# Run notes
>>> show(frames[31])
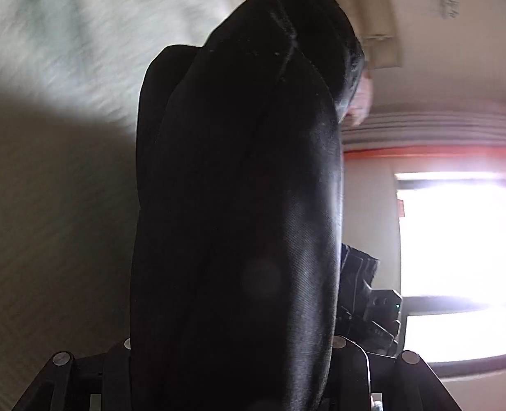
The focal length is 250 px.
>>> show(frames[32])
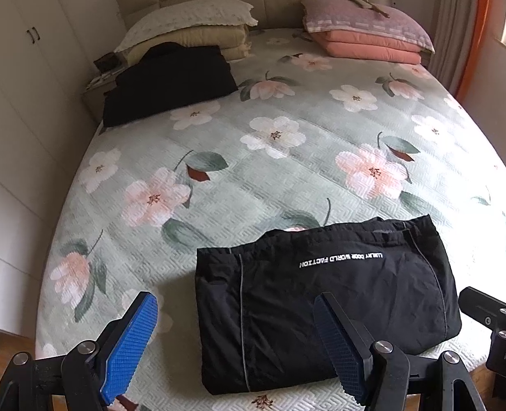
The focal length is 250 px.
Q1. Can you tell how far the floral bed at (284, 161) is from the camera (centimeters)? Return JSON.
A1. {"result_cm": 69.9}

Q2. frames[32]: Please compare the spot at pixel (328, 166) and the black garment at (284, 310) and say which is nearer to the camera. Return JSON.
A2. {"result": "black garment at (284, 310)"}

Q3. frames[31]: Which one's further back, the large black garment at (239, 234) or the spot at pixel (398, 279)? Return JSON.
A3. {"result": "spot at pixel (398, 279)"}

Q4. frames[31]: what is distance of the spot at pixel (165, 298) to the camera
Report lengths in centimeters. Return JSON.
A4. {"result_cm": 5.6}

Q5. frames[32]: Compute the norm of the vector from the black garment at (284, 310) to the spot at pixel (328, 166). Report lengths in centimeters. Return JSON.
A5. {"result_cm": 43.5}

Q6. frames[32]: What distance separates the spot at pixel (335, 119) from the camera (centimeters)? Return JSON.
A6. {"result_cm": 79.7}

